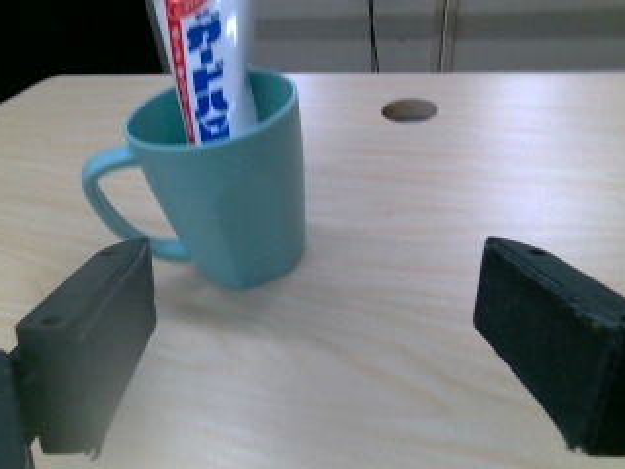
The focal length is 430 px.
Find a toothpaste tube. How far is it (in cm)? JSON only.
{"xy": [206, 26], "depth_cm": 20.4}
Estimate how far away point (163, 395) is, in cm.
20.7
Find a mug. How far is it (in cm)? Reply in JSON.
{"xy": [227, 184], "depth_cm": 19.6}
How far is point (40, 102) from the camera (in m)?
0.561
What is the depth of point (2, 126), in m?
0.521
